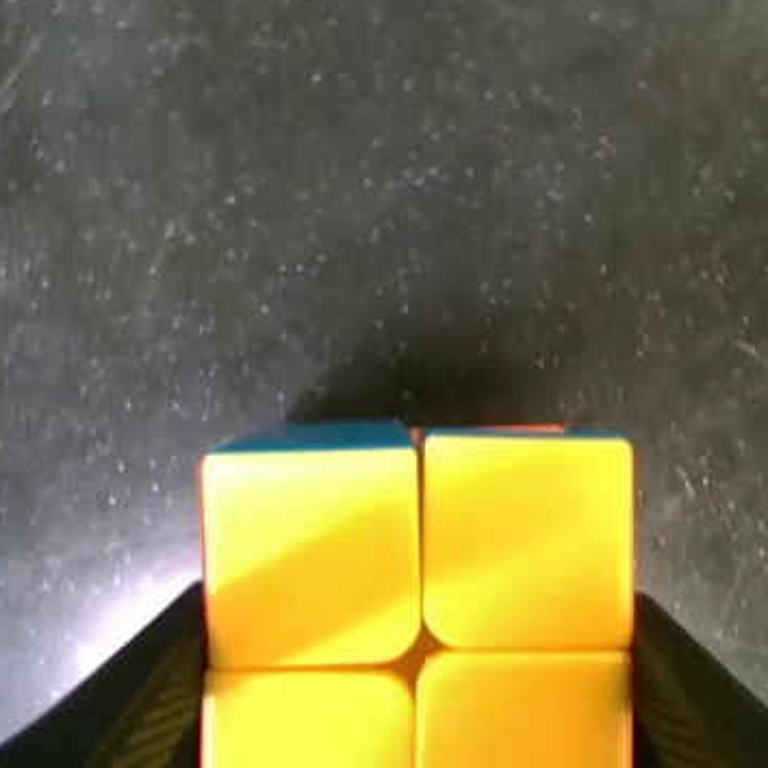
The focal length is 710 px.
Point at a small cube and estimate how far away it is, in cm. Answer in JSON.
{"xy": [519, 721], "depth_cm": 6.9}
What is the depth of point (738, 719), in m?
0.07
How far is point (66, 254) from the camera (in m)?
0.13
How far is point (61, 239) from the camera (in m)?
0.13
